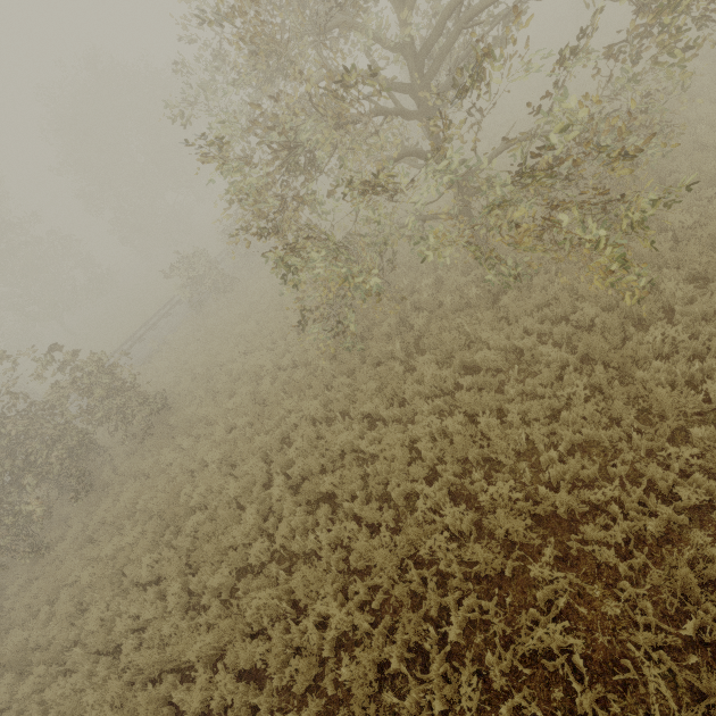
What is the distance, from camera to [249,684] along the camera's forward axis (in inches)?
251

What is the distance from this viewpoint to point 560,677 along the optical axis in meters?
4.60

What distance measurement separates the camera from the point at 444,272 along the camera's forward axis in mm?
11069

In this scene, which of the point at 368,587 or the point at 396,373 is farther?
the point at 396,373

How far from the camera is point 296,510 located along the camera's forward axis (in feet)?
27.0

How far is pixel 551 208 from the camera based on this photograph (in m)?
5.52

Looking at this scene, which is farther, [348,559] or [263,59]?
[348,559]

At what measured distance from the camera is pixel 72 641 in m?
8.98

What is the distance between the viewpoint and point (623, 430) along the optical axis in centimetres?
609

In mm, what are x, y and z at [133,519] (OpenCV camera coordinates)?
(-6625, 4795, 10788)

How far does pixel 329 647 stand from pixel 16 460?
35.4 ft

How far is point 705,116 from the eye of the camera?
33.3ft

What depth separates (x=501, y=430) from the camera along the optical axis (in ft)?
22.7

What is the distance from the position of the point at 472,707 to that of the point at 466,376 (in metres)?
5.45

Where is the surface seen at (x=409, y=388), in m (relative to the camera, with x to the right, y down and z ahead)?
(1.23, 0.72, 8.56)

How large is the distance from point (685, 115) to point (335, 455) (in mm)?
14331

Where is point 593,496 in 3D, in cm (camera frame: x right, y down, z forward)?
(344, 202, 530)

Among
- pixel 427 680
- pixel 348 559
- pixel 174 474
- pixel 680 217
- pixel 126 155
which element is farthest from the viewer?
pixel 126 155

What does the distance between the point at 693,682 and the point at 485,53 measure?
7959 millimetres

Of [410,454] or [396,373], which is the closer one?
[410,454]

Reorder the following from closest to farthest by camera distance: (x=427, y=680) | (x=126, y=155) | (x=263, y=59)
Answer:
(x=427, y=680)
(x=263, y=59)
(x=126, y=155)
